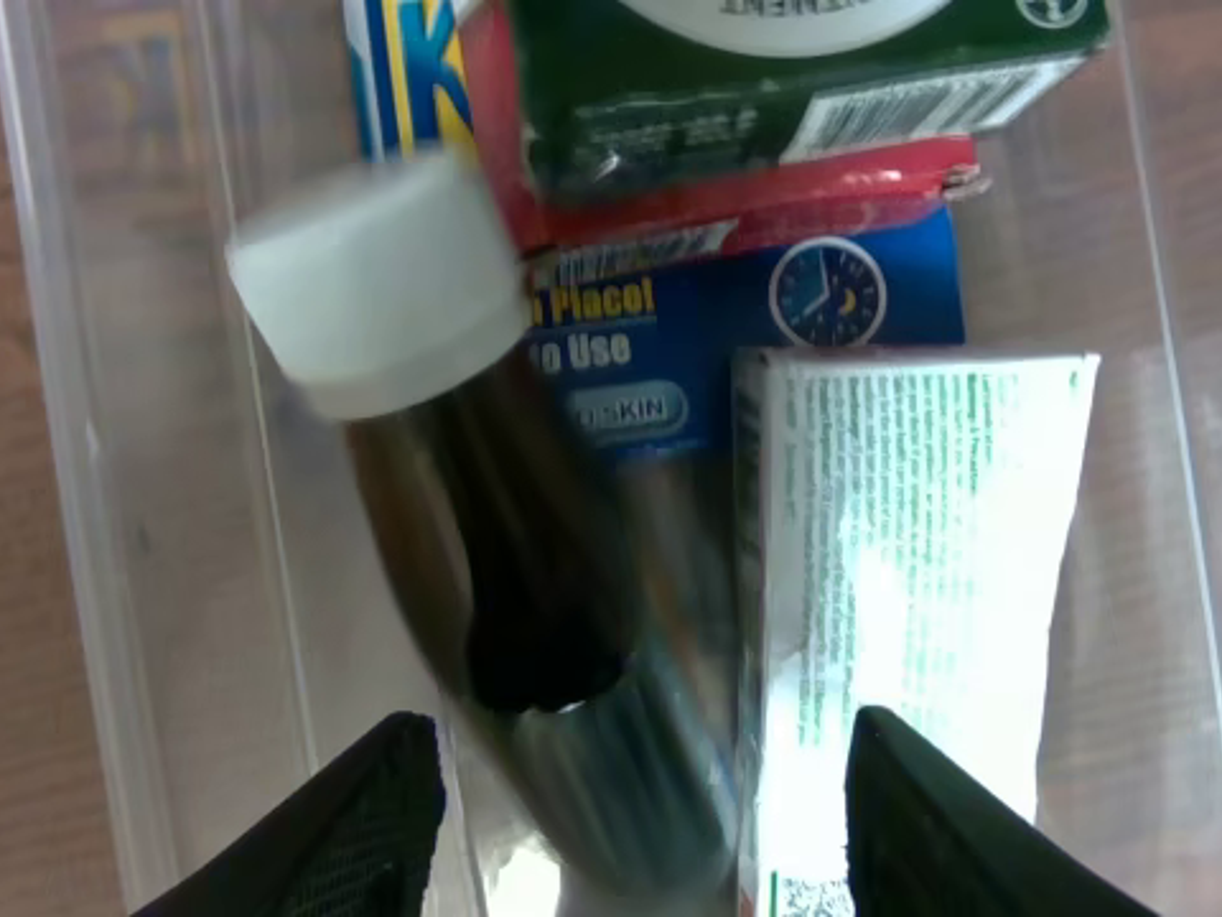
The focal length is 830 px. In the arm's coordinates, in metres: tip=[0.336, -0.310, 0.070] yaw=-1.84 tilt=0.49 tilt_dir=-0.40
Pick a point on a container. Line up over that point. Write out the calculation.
Container: pixel (1195, 233)
Going straight down, the gripper lands at: (591, 628)
Offset right in the image ≈ 0.132 m
Offset up in the image ≈ 0.087 m
Image right, in the arm's axes = (cos(yaw), sin(yaw)) = (cos(-1.84), sin(-1.84)) = (-0.266, -0.964)
Image up, in the arm's axes = (-sin(yaw), cos(yaw)) = (0.964, -0.266)
Move = offset right * image right + offset up * image up = 0.132 * (-0.266, -0.964) + 0.087 * (0.964, -0.266) = (0.049, -0.150) m
Goal = tip + move = (0.336, -0.310) + (0.049, -0.150) = (0.385, -0.460) m
Length of the move = sqrt(0.049^2 + (-0.150)^2) = 0.158 m
Lined up to begin with (within 0.02 m)? 0.158 >= 0.02, so no
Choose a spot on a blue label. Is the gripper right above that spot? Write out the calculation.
Blue label: pixel (635, 340)
Going straight down, the gripper lands at: (591, 628)
Offset right in the image ≈ 0.005 m
Offset up in the image ≈ 0.055 m
Image right, in the arm's axes = (cos(yaw), sin(yaw)) = (cos(-1.84), sin(-1.84)) = (-0.266, -0.964)
Image up, in the arm's axes = (-sin(yaw), cos(yaw)) = (0.964, -0.266)
Move = offset right * image right + offset up * image up = 0.005 * (-0.266, -0.964) + 0.055 * (0.964, -0.266) = (0.052, -0.019) m
Goal = tip + move = (0.336, -0.310) + (0.052, -0.019) = (0.388, -0.329) m
Length of the move = sqrt(0.052^2 + (-0.019)^2) = 0.055 m
Lined up (within 0.02 m)? 0.055 >= 0.02, so no
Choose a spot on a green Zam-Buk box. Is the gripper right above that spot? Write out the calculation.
Green Zam-Buk box: pixel (681, 90)
Going straight down, the gripper lands at: (591, 628)
Offset right in the image ≈ 0.006 m
Offset up in the image ≈ 0.073 m
Image right, in the arm's axes = (cos(yaw), sin(yaw)) = (cos(-1.84), sin(-1.84)) = (-0.266, -0.964)
Image up, in the arm's axes = (-sin(yaw), cos(yaw)) = (0.964, -0.266)
Move = offset right * image right + offset up * image up = 0.006 * (-0.266, -0.964) + 0.073 * (0.964, -0.266) = (0.069, -0.025) m
Goal = tip + move = (0.336, -0.310) + (0.069, -0.025) = (0.405, -0.335) m
Length of the move = sqrt(0.069^2 + (-0.025)^2) = 0.073 m
Lined up (within 0.02 m)? 0.073 >= 0.02, so no
